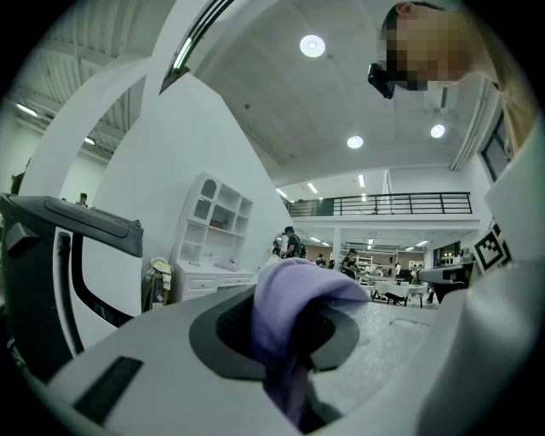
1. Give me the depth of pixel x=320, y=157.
I'd estimate 5.689 m.
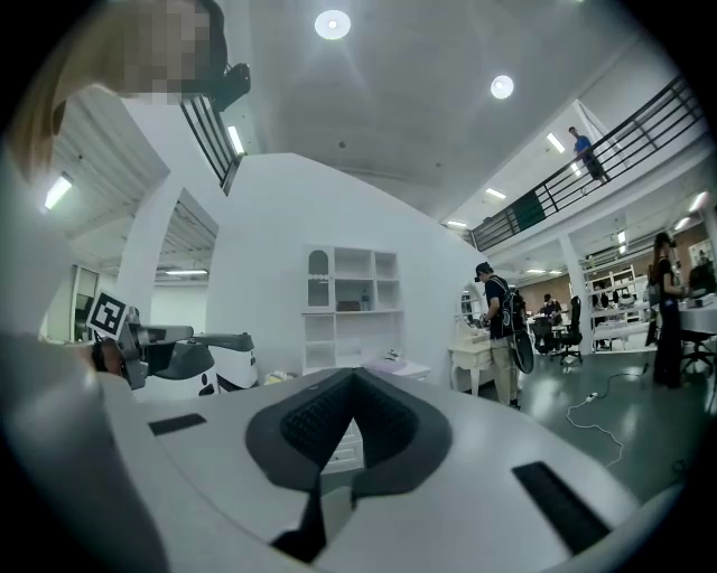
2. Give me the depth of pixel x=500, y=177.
I'd estimate 4.199 m.
